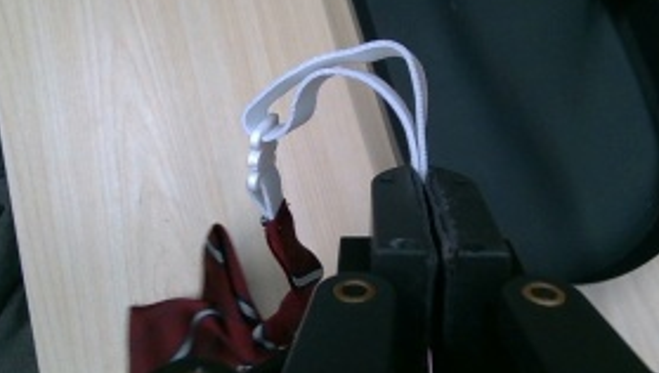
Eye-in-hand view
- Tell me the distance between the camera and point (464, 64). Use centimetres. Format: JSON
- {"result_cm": 28.0}
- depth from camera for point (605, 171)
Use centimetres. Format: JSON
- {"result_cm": 26.6}
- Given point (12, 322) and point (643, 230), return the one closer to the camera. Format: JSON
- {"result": "point (643, 230)"}
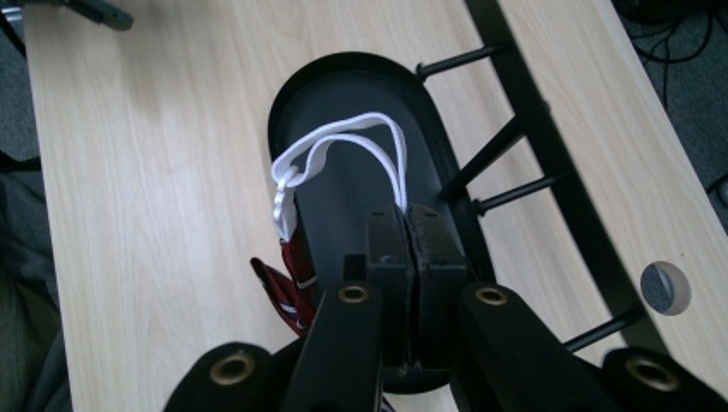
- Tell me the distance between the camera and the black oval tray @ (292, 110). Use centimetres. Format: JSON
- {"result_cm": 36.1}
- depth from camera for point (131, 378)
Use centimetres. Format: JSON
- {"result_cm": 30.1}
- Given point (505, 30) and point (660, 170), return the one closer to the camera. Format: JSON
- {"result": "point (505, 30)"}
